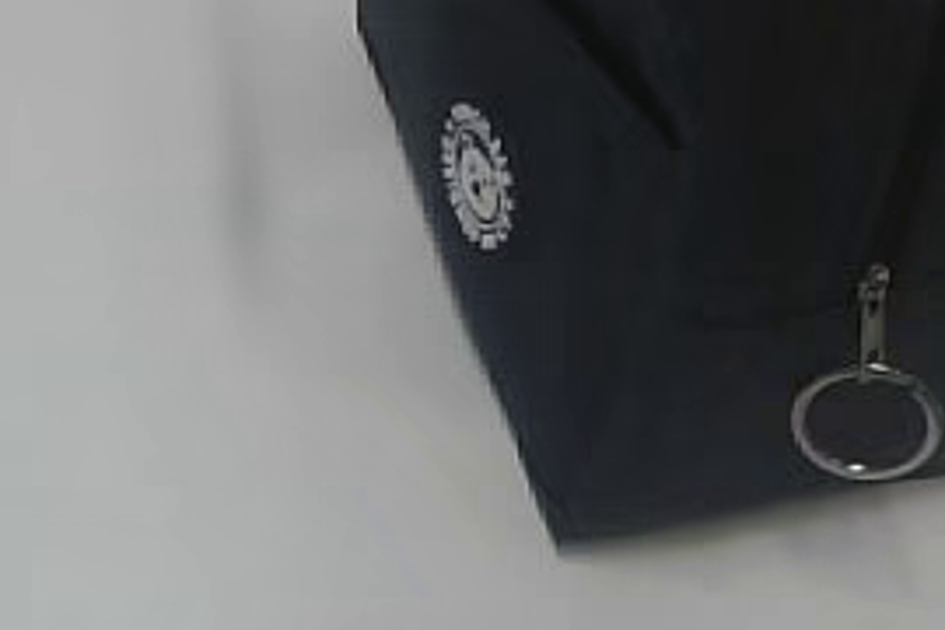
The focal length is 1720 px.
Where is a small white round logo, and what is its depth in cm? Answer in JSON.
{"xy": [481, 183], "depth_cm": 41.3}
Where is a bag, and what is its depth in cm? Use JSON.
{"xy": [761, 1], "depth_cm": 30.5}
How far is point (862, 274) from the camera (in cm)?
35.2
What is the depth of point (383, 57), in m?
0.504
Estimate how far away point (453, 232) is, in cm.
44.8
